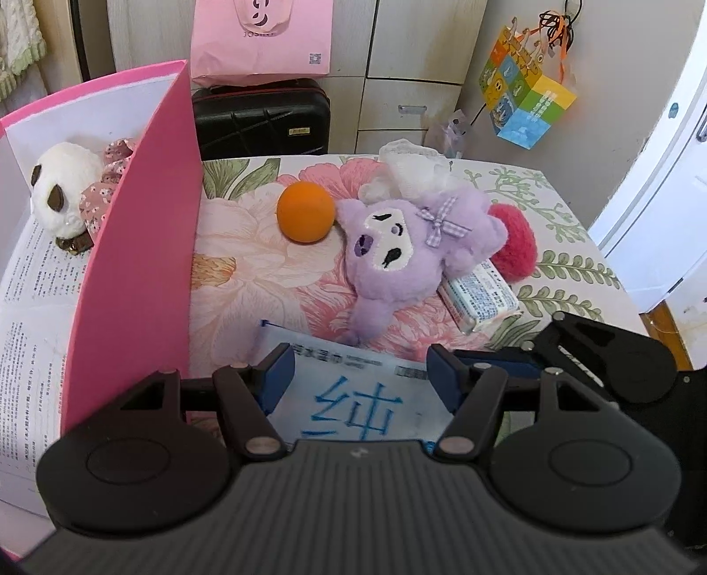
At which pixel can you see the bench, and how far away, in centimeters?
(553, 230), 29.4 centimeters

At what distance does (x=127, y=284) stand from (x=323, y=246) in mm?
150

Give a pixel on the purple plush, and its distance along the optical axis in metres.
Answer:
[411,248], 0.188 metres

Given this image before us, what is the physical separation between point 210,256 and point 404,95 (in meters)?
0.926

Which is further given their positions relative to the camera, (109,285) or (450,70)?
(450,70)

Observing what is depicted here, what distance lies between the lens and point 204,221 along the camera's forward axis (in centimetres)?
23.4

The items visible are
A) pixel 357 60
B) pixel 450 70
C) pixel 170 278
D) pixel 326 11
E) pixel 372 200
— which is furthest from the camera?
pixel 450 70

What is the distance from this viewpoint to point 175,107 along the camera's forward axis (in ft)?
0.525

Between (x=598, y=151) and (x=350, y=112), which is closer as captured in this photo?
(x=598, y=151)

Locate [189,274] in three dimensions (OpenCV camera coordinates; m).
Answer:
(-0.110, 0.000, 0.197)

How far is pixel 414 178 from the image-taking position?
21.7cm

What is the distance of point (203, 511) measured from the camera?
0.040m

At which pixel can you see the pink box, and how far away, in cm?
[133,283], 10.4 cm

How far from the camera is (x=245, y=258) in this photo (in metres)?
0.218

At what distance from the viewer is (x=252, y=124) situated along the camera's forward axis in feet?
2.089

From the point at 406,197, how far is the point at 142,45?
83.7 centimetres

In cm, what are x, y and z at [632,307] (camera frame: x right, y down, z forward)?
(28.2, 3.5, 25.0)

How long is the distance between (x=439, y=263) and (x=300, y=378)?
0.101 metres

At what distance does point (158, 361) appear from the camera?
0.120 metres

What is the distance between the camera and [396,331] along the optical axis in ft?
0.661

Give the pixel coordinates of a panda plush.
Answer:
(62, 199)
